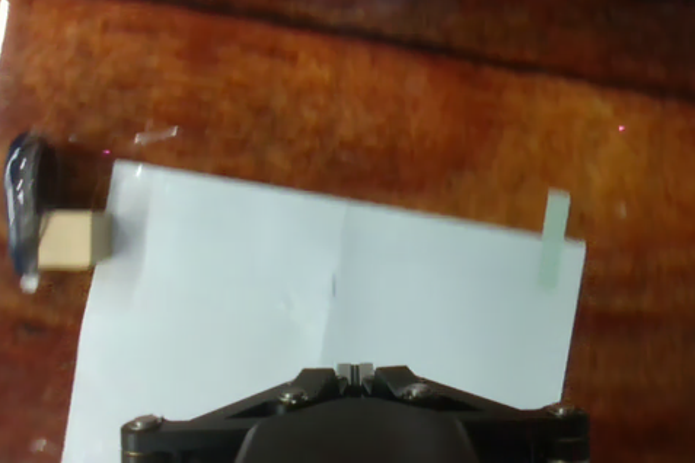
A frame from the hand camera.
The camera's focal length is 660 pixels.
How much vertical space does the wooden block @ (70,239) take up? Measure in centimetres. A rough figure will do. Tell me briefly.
It stands 3 centimetres high.

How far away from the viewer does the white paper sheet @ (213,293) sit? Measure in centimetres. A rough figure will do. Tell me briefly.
It's about 41 centimetres away.

